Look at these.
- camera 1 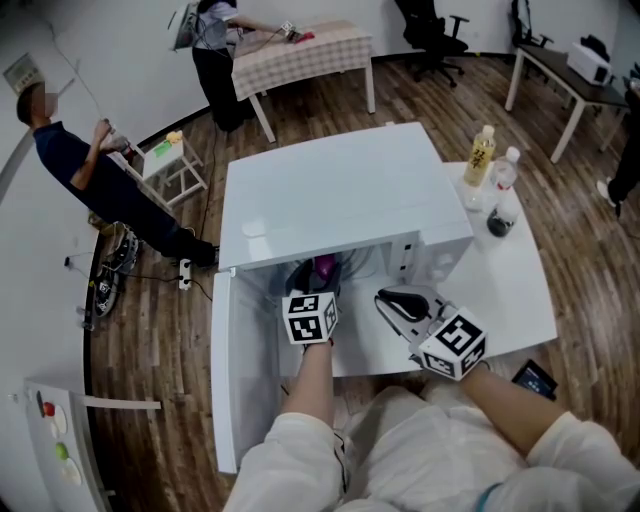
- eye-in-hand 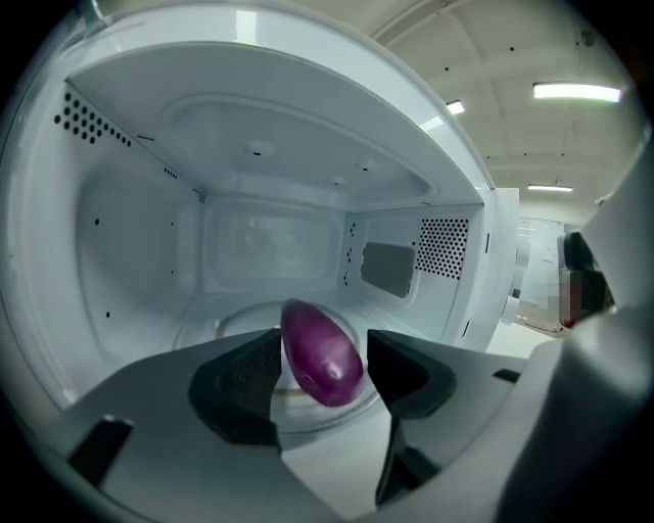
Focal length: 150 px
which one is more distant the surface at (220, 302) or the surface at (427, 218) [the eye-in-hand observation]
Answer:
The surface at (220, 302)
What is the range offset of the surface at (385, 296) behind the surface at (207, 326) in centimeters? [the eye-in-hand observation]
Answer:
7.3 centimeters
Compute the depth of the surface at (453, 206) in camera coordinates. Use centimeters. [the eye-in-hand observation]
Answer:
14.0 centimeters
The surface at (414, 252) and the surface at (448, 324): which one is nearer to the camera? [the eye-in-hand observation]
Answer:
The surface at (448, 324)
